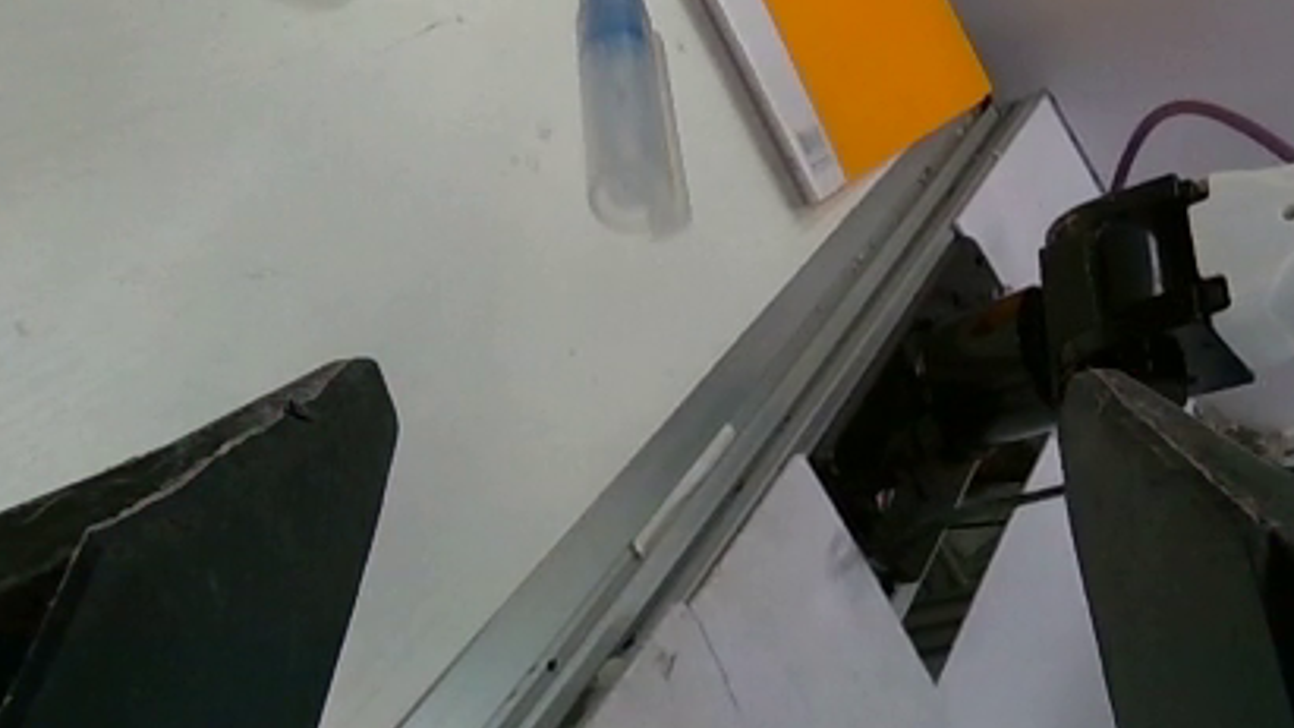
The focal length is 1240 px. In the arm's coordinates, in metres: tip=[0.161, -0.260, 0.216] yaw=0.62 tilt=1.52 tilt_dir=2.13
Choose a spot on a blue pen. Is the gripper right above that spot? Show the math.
Blue pen: at (637, 181)
Where the gripper would land: (24, 690)
Error right in the image: about -0.006 m (as if seen from straight overhead; perspective puts the point's pixel right of the landing spot)
Error up in the image: about 0.034 m
Image right, in the arm's axes = (cos(yaw), sin(yaw)) = (cos(0.62), sin(0.62)) = (0.814, 0.581)
Image up, in the arm's axes = (-sin(yaw), cos(yaw)) = (-0.581, 0.814)
Move = error right * image right + error up * image up = -0.006 * (0.814, 0.581) + 0.034 * (-0.581, 0.814) = (-0.025, 0.024) m
Target = tip + move = (0.161, -0.260) + (-0.025, 0.024) = (0.136, -0.236) m
Length of the move = sqrt((-0.025)^2 + 0.024^2) = 0.035 m
Lined up (within 0.02 m)? 0.035 >= 0.02, so no
